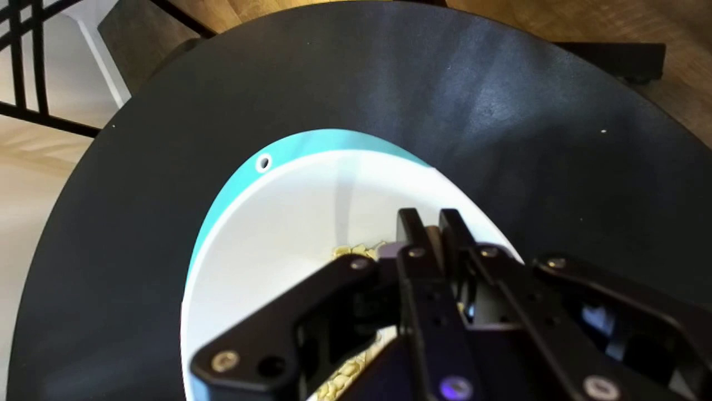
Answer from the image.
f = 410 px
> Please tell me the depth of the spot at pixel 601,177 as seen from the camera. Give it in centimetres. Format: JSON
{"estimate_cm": 36.7}
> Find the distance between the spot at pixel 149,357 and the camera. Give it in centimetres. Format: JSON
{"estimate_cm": 57.7}
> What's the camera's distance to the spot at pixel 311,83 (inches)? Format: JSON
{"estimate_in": 19.9}
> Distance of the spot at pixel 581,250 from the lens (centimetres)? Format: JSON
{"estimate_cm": 36.8}
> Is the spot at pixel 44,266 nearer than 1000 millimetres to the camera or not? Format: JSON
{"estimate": true}
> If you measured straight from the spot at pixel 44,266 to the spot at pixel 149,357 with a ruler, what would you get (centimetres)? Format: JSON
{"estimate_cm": 29.3}
